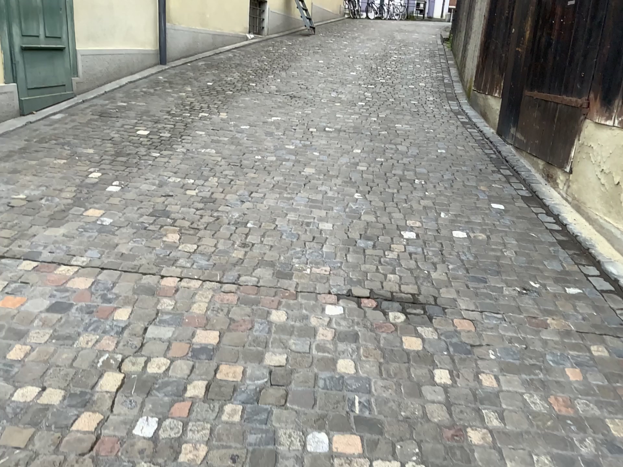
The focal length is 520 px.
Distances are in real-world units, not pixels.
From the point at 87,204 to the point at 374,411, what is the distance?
7.76ft

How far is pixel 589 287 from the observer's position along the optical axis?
2922 mm

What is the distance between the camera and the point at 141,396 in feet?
6.26

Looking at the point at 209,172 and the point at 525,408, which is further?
the point at 209,172

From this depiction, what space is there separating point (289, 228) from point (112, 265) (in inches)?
43.5

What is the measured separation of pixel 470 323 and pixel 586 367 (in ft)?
1.71

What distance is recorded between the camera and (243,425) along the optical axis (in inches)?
72.0

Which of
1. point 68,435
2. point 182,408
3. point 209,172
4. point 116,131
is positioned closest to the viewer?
point 68,435

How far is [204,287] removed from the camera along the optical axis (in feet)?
8.50

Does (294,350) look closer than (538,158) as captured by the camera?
Yes

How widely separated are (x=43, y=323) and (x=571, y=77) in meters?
4.04

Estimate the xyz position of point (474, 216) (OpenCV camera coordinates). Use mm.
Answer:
(1215, -125, 3746)

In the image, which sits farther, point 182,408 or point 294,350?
point 294,350

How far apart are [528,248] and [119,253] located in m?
2.50

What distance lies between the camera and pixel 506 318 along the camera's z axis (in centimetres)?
257

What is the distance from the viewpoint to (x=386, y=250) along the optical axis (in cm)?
315

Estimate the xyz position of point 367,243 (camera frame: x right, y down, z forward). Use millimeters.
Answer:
(379, 59, 3213)

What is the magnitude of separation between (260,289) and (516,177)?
2.98 meters

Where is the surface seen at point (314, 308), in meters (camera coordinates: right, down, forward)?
(0.04, 0.36, 2.50)

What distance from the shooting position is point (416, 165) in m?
4.64

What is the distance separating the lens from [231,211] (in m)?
3.46

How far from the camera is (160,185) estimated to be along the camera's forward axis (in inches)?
148

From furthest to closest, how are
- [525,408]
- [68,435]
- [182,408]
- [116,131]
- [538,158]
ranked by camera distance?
[116,131] > [538,158] > [525,408] > [182,408] > [68,435]
